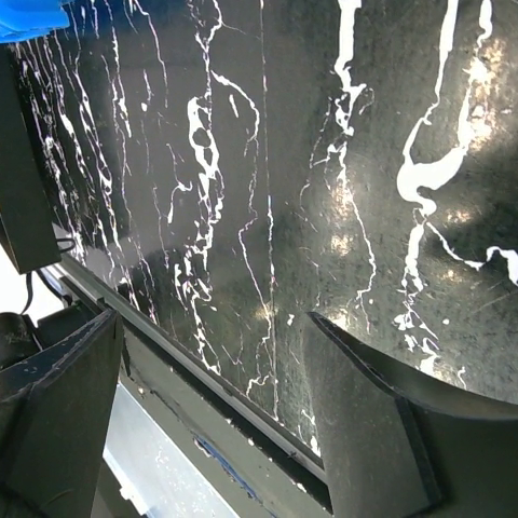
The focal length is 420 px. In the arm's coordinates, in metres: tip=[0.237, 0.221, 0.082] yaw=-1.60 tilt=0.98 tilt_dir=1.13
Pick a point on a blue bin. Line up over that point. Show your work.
Blue bin: pixel (1, 15)
Going straight down, the gripper lands at: (340, 258)
Gap right in the picture ≈ -0.203 m
Gap up in the picture ≈ 0.095 m
Picture right, in the arm's axes = (cos(yaw), sin(yaw)) = (cos(-1.60), sin(-1.60)) = (-0.029, -1.000)
Picture up, in the arm's axes = (-sin(yaw), cos(yaw)) = (1.000, -0.029)
Move = gap right × picture right + gap up × picture up = -0.203 × (-0.029, -1.000) + 0.095 × (1.000, -0.029) = (0.101, 0.200) m
Goal = tip + move = (0.237, 0.221) + (0.101, 0.200) = (0.338, 0.421) m
Length of the move = √(0.101² + 0.200²) = 0.224 m
Lined up to begin with (within 0.02 m)? 0.224 ≥ 0.02, so no
